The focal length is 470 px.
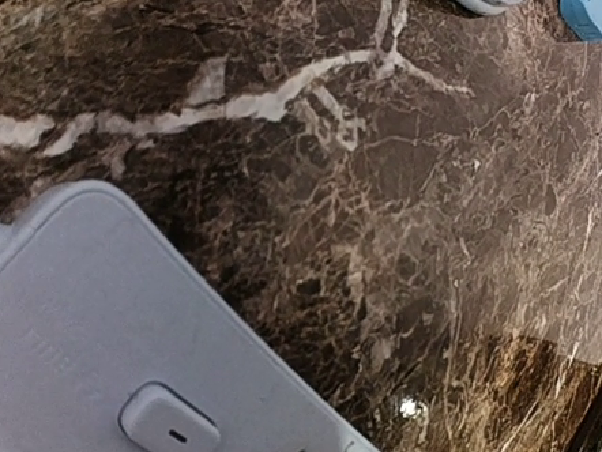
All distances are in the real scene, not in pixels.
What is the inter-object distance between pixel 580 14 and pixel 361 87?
0.558ft

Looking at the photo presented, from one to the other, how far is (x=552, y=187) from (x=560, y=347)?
0.365ft

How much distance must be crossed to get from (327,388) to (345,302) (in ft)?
0.086

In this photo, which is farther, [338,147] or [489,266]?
[489,266]

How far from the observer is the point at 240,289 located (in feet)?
0.355

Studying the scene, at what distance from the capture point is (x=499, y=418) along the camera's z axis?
0.692 ft

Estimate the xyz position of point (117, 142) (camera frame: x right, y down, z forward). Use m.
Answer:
(-0.036, -0.016, 0.086)

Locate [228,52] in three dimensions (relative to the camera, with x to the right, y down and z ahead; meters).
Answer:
(-0.016, -0.038, 0.098)

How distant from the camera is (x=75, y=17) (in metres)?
0.077

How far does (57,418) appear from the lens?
0.060 meters

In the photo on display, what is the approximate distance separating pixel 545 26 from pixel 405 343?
171mm

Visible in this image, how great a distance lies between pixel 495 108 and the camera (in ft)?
0.558

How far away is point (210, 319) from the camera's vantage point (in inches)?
2.93

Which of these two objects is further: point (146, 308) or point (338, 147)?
point (338, 147)

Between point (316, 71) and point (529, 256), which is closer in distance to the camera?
point (316, 71)

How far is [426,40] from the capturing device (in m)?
0.139

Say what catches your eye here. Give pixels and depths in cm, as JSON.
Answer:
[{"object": "strip", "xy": [83, 312], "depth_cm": 6.2}]

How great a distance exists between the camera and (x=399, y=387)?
0.152m
